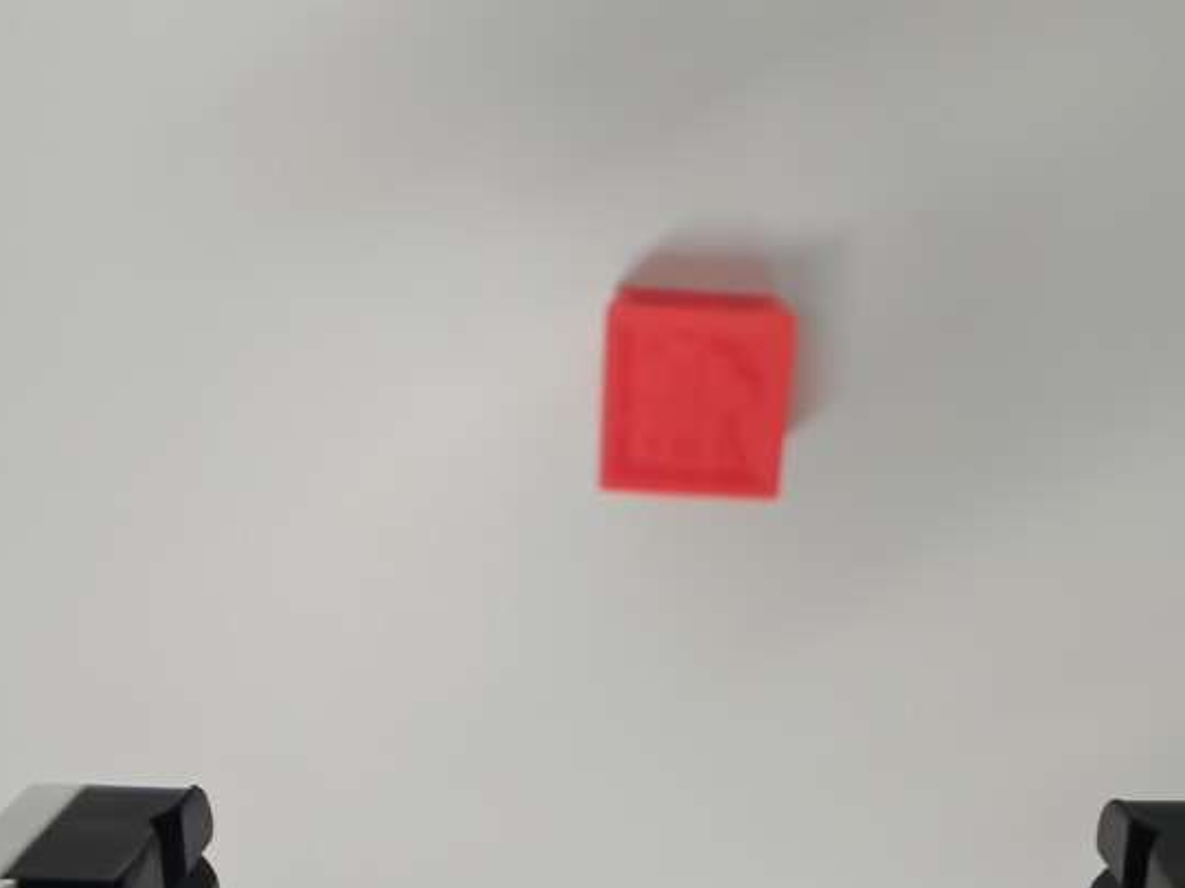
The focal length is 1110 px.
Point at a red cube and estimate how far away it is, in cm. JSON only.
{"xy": [698, 362], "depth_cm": 32.0}
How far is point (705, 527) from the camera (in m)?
0.386
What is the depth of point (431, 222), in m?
0.357
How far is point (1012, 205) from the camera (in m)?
0.351
